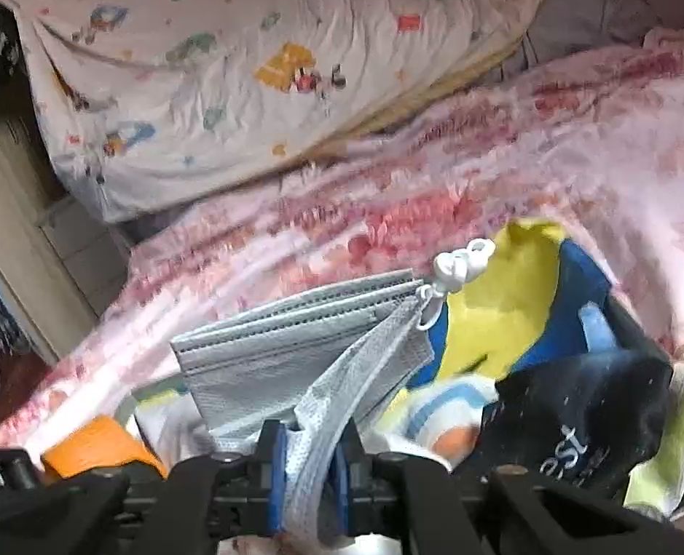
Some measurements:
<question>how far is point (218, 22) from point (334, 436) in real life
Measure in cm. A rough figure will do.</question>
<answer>133 centimetres</answer>
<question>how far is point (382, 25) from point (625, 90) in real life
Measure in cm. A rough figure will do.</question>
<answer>47 centimetres</answer>
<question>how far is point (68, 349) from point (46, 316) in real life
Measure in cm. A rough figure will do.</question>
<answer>11 centimetres</answer>
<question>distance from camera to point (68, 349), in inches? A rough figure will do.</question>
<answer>53 inches</answer>
